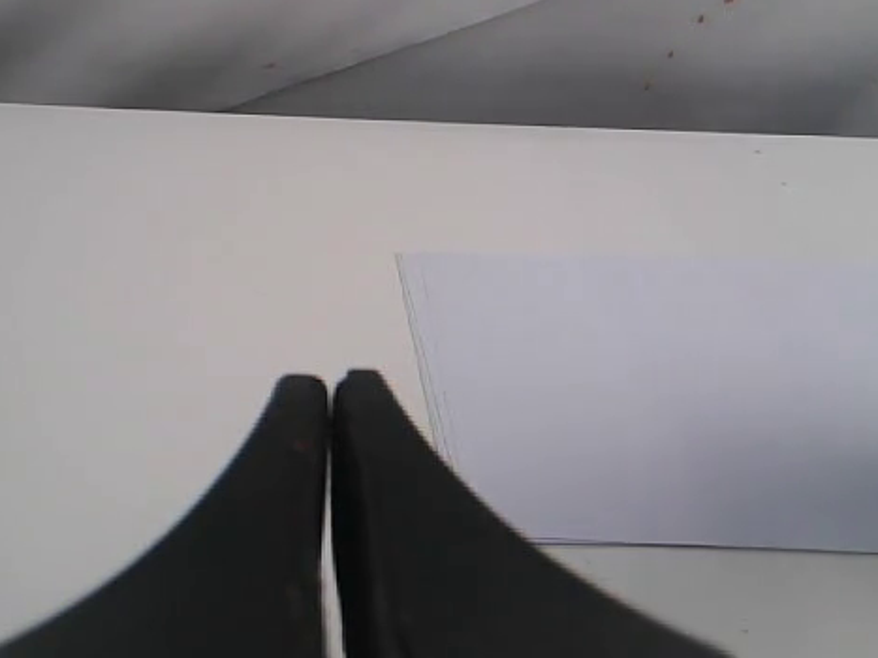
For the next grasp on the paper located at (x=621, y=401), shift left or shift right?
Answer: right
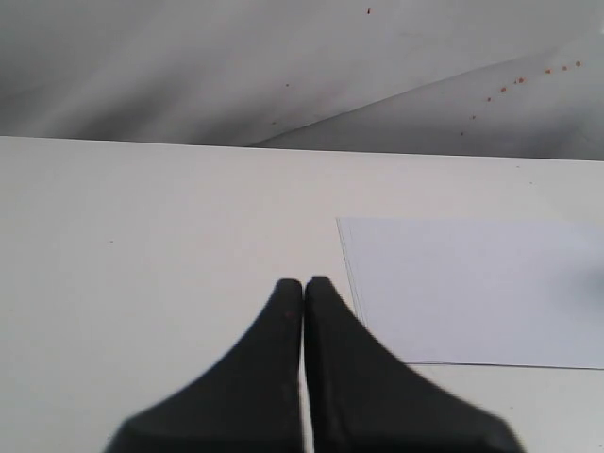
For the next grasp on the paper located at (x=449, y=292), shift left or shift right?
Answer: right
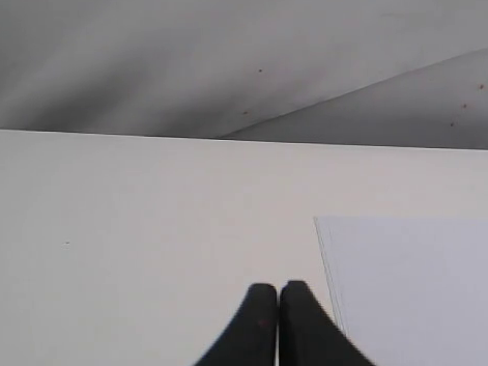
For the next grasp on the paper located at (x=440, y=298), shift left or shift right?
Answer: right
